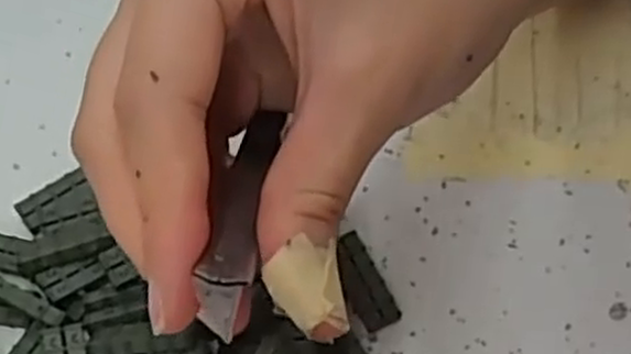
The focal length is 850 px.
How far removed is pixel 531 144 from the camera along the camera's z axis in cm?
28.9

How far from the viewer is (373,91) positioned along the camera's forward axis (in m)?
0.166

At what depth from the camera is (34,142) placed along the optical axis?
29.7 centimetres

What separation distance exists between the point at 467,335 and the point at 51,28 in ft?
0.611

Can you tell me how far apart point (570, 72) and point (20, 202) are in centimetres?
19.1

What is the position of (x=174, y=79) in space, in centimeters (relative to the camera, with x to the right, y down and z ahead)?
(-2.5, -1.7, 15.5)

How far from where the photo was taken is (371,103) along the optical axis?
0.546 ft

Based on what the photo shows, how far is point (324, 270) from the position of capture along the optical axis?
158 mm

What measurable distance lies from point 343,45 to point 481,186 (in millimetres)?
130

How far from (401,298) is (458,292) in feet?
0.060

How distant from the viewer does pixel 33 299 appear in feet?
0.827

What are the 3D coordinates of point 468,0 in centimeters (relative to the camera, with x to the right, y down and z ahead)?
(3.3, -3.7, 18.2)

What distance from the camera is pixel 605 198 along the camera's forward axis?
0.919 feet

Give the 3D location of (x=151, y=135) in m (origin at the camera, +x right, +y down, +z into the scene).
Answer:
(-0.029, -0.007, 0.154)

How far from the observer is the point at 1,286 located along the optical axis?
25.5 centimetres

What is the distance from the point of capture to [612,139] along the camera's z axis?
0.287 m
